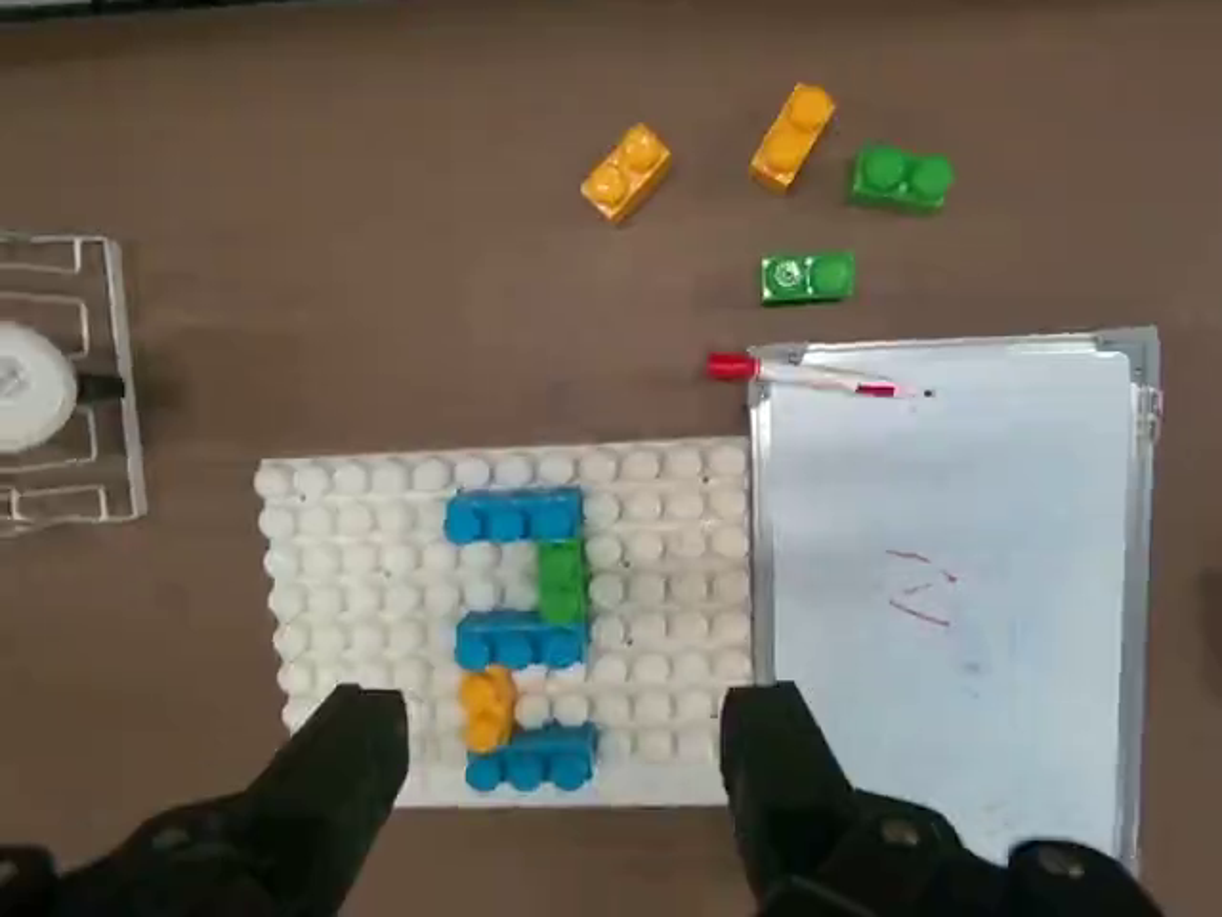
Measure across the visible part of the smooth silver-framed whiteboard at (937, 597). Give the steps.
True size: about 29.8 cm
Endpoints: (753, 597), (1146, 597)
Size in pixels = 1146 - 753 = 393 px
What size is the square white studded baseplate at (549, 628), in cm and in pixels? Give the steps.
True size: about 37.2 cm
Endpoints: (275, 641), (750, 619)
Size in pixels = sqrt((750 - 275)^2 + (641 - 619)^2) = 476 px
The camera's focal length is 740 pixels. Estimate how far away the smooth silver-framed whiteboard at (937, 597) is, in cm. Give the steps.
Distance = focal length * true size / size in pixels = 740 * 29.8 / 393 = 56.1 cm
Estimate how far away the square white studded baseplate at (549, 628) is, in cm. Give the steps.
Distance = focal length * true size / size in pixels = 740 * 37.2 / 476 = 57.8 cm
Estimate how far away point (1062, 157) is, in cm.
53.2
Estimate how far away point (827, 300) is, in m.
0.556
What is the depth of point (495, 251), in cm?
56.9
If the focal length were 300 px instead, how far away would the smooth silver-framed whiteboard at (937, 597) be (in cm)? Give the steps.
Distance = focal length * true size / size in pixels = 300 * 29.8 / 393 = 22.7 cm
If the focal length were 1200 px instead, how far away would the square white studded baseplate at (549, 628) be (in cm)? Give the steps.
Distance = focal length * true size / size in pixels = 1200 * 37.2 / 476 = 93.8 cm
